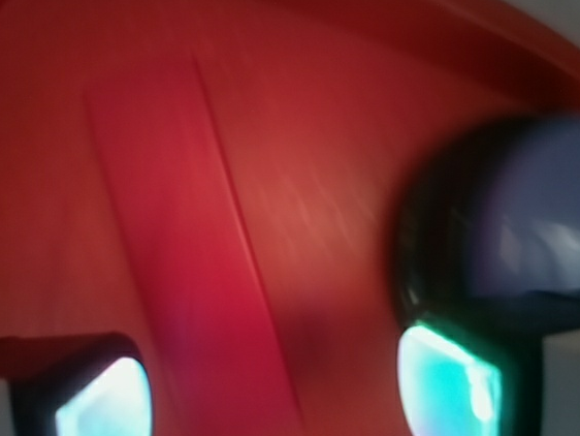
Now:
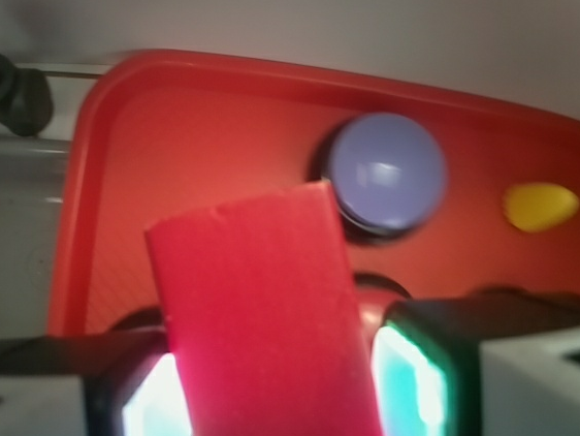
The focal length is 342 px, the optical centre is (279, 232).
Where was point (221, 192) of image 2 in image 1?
[201, 223]
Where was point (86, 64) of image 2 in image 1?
out of view
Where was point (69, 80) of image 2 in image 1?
out of view
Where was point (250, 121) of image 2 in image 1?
[292, 77]
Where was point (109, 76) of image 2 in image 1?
out of view
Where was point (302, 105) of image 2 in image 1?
[407, 68]
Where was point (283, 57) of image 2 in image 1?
out of view
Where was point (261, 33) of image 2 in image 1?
out of view
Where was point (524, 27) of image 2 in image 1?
out of view
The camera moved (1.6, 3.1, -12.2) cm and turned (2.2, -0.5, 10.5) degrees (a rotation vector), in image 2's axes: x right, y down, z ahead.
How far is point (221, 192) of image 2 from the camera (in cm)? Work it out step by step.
Same point in image 1: (201, 223)
Lens distortion: small
With the camera's turn undone = (201, 223) rotated by (-2.2, 0.5, -10.5) degrees = (205, 250)
Shift in y = 250 - 192 = 58 px
Pixels from centre = 250 - 232 = 18 px
Depth = (focal length * move down - pixels from centre * move ahead) / shift = (342 * 3.1 - 18 * (-12.2)) / 58 = (1060.2 - (-219.6)) / 58 = 1279.8 / 58 = 22.1 cm
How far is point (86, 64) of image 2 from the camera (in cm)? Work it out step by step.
Same point in image 1: out of view, so can't triangulate
Depth: about 22.3 cm
